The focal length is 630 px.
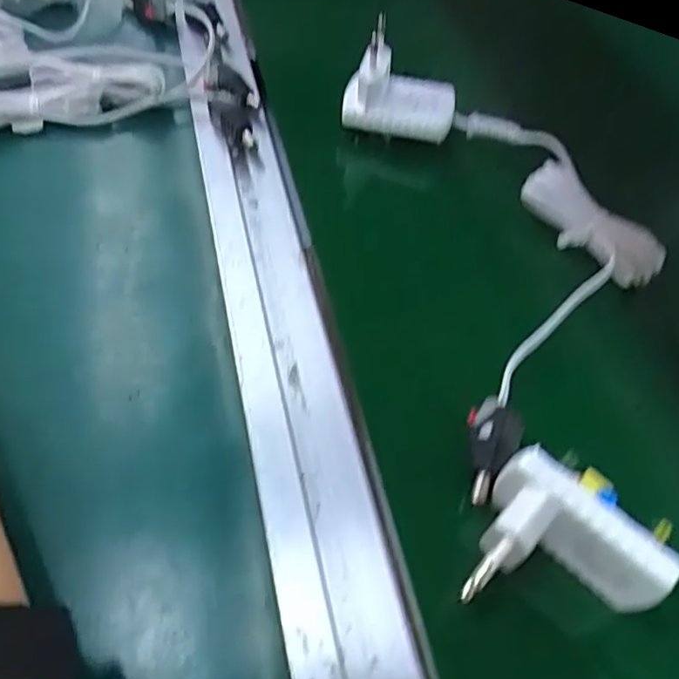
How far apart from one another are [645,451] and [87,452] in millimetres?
540

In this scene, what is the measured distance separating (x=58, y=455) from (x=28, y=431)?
15 mm

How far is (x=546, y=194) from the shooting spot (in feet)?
1.05

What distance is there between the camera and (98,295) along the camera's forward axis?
274 millimetres

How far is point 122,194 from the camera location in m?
0.31

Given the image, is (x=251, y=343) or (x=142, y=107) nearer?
(x=251, y=343)

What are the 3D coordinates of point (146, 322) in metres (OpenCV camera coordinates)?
(-0.082, -0.007, 0.267)

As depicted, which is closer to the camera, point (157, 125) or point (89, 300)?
point (89, 300)

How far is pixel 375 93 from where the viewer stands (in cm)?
34.0

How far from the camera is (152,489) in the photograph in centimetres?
27.1

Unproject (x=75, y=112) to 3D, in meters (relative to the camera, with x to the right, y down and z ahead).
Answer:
(-0.143, -0.123, 0.342)

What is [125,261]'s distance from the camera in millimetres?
287

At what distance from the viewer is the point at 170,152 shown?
1.124 feet

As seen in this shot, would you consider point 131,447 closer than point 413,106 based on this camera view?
Yes

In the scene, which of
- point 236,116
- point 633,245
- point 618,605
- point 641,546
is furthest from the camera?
point 236,116

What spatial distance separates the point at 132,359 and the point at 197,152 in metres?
0.13

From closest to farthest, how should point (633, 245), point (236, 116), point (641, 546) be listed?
point (641, 546) → point (633, 245) → point (236, 116)

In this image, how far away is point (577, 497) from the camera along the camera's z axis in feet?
0.67

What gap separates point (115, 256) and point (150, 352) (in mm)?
59

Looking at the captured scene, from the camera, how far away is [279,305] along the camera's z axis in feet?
0.94

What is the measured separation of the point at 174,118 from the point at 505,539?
28.7 cm

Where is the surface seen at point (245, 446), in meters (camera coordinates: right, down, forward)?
(-0.040, 0.046, 0.269)

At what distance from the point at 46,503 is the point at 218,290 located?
0.12m
